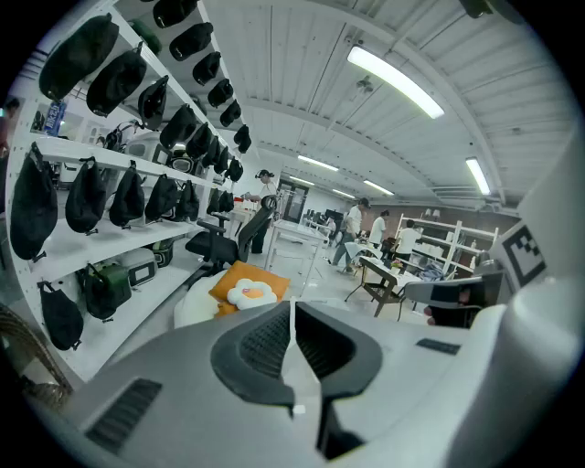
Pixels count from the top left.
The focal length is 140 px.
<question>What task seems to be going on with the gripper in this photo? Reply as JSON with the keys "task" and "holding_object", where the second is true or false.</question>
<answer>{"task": "unclear, the gripper is facing into a busy workspace", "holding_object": false}</answer>
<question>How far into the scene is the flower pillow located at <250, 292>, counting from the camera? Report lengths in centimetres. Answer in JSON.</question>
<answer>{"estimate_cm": 86}</answer>
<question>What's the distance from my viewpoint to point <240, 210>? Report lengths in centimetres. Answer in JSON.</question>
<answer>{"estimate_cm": 227}</answer>
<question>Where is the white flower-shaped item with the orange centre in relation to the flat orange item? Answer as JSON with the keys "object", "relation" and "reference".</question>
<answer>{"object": "white flower-shaped item", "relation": "on", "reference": "flat orange item"}</answer>
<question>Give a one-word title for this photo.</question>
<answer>Workshop</answer>
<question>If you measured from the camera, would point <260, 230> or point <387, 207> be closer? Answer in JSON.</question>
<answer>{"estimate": "point <260, 230>"}</answer>
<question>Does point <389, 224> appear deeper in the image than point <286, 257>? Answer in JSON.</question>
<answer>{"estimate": true}</answer>
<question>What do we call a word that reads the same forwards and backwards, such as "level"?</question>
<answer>It is called a palindrome.</answer>
